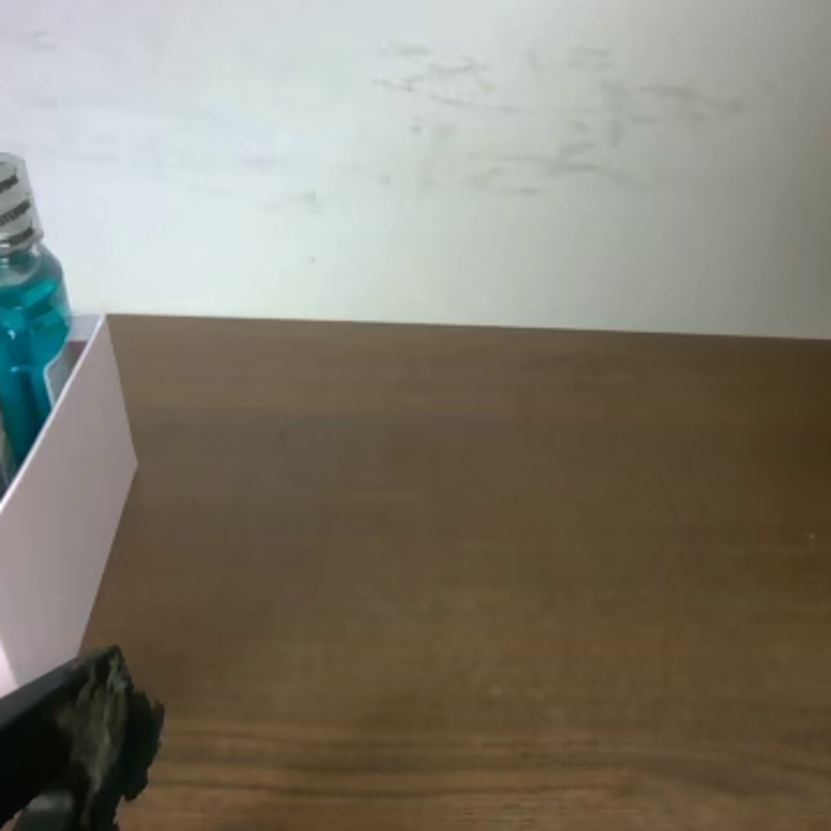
sideways alignment to the teal mouthwash bottle (centimeters; positive means right): -19.3
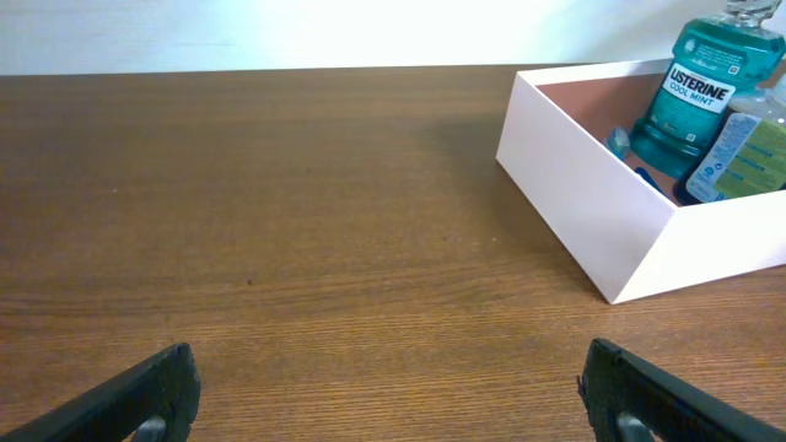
sideways alignment to the teal mouthwash bottle at <730, 50> (centimeters; use signs: + is right): 27.3
